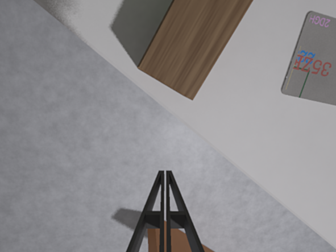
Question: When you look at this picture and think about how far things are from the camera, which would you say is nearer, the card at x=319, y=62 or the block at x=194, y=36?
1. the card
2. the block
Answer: 2

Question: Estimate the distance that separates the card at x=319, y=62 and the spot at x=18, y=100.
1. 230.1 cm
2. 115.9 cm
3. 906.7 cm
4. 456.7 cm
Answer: 2

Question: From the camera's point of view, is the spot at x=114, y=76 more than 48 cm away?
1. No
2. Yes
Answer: 2

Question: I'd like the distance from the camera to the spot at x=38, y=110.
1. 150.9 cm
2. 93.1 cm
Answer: 2

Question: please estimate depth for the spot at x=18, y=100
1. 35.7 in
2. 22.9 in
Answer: 1

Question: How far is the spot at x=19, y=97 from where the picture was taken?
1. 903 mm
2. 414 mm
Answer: 1

